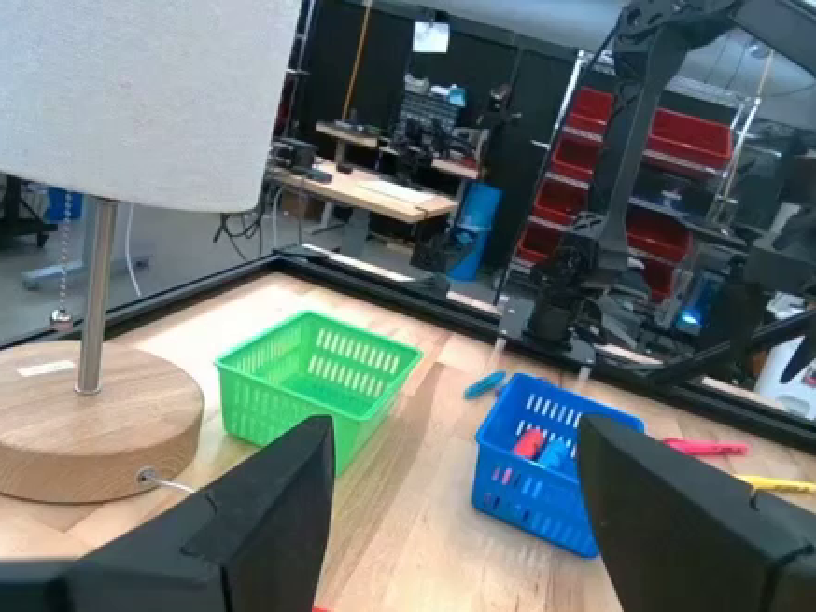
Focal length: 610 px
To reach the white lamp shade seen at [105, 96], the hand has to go left.
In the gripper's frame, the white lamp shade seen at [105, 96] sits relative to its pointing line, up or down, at 6.7 cm up.
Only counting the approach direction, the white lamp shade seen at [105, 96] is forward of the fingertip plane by 18.5 cm.
